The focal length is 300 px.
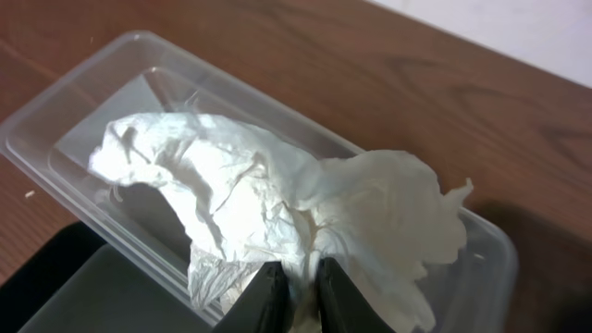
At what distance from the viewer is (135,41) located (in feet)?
0.763

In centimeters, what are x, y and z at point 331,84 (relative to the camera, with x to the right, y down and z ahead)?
(4.0, -9.9, 35.9)

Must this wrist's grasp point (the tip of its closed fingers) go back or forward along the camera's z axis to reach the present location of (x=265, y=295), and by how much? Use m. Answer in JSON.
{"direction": "back", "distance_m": 0.027}

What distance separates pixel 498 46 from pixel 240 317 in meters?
0.469

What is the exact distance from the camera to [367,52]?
0.386m

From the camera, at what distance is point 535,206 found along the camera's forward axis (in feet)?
0.961

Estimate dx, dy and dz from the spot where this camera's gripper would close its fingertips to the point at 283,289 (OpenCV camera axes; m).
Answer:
(-0.003, -0.001, -0.016)

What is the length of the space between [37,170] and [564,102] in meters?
0.517

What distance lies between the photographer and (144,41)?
23.4 cm

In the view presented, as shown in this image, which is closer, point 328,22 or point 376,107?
point 376,107

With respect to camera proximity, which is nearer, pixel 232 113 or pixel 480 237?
pixel 480 237

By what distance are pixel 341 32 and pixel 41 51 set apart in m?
0.384

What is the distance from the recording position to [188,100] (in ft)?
0.930

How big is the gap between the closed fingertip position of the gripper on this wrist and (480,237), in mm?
146

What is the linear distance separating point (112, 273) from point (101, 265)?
0.012m

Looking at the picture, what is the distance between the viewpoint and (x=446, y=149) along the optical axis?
12.71 inches

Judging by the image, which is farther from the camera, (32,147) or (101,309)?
(101,309)

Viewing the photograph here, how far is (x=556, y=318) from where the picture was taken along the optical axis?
0.247m

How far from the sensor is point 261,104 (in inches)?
8.93

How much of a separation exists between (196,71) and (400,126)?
8.70 inches

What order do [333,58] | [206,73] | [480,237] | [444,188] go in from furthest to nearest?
1. [333,58]
2. [444,188]
3. [206,73]
4. [480,237]

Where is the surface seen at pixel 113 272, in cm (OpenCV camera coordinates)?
(-15.5, 8.8, 25.0)

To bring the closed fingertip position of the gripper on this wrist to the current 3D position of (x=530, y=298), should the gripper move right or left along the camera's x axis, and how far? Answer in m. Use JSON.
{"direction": "right", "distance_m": 0.199}

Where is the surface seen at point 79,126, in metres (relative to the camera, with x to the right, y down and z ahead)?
(-0.169, -0.032, 0.230)

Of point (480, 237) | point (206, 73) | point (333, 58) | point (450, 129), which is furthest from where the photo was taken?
point (333, 58)

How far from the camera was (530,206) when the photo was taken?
29.3 centimetres

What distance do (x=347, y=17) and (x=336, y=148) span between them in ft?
0.899
